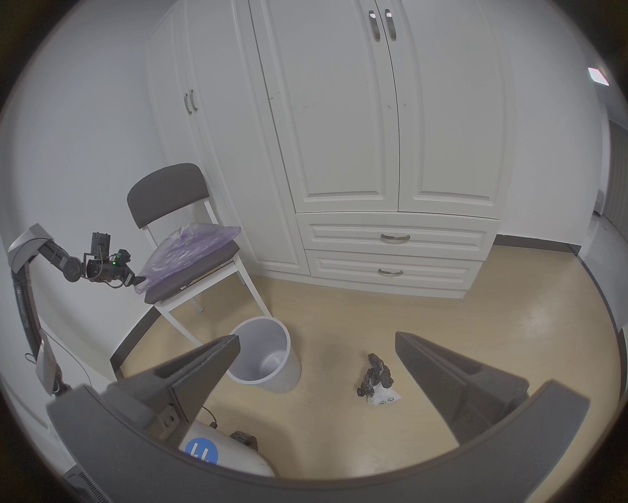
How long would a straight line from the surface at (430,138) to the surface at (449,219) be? Roughly 27.5 cm in a straight line.
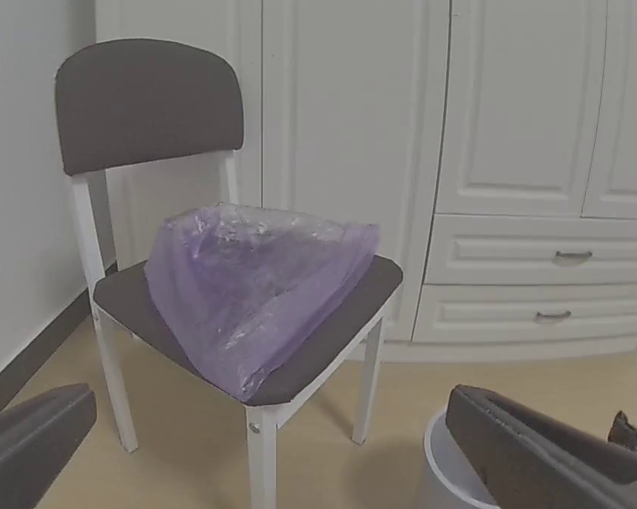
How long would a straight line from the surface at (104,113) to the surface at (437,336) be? Roughly 94.5 cm in a straight line.
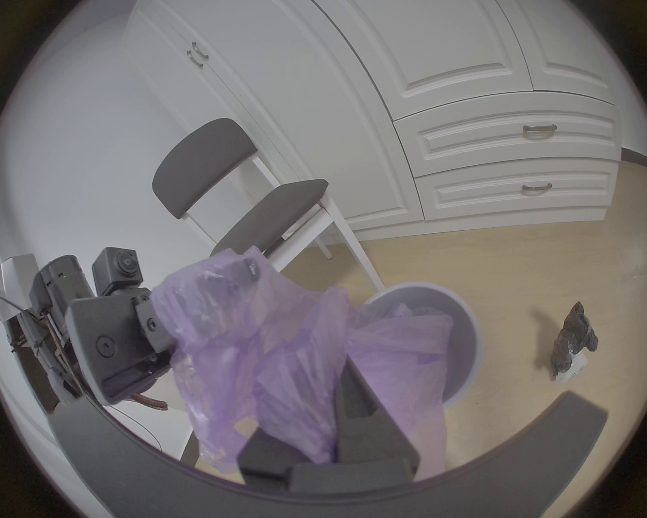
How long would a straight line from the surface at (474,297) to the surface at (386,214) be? Roughly 42.1 cm in a straight line.
